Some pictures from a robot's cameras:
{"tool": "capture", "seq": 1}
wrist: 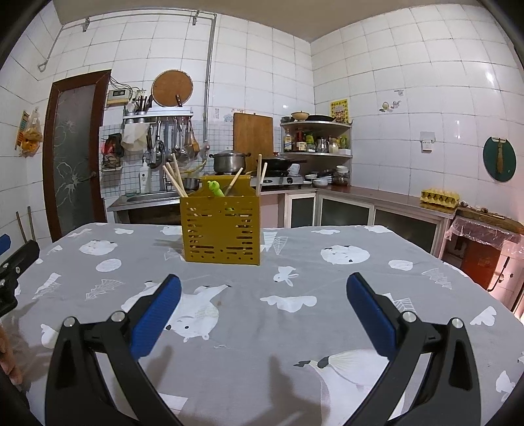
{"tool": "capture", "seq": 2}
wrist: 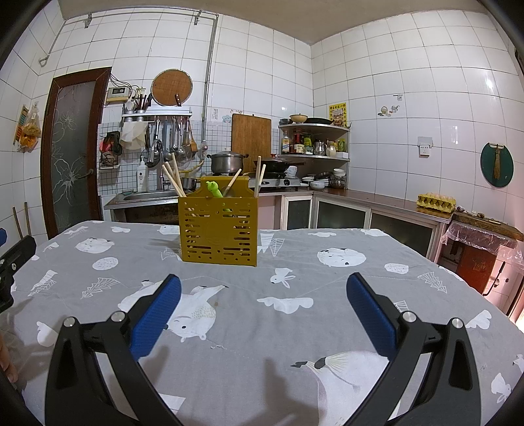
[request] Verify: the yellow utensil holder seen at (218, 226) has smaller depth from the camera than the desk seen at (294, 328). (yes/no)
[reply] no
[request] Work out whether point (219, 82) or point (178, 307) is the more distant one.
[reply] point (219, 82)
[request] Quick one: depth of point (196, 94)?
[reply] approximately 1.48 m
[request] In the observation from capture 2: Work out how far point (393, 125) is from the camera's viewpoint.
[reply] approximately 1.41 m
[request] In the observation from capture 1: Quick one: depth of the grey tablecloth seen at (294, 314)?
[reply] approximately 0.23 m
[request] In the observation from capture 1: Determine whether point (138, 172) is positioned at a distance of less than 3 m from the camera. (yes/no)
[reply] yes
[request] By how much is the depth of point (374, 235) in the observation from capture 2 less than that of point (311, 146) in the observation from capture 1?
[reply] 1.38 m
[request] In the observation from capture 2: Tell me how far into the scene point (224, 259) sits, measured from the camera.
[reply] approximately 0.38 m
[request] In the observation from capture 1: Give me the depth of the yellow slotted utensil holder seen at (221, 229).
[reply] approximately 0.36 m
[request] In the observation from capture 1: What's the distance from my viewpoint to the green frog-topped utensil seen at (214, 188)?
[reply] approximately 0.34 m
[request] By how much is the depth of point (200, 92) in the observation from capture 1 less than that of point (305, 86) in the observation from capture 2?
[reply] 0.58 m
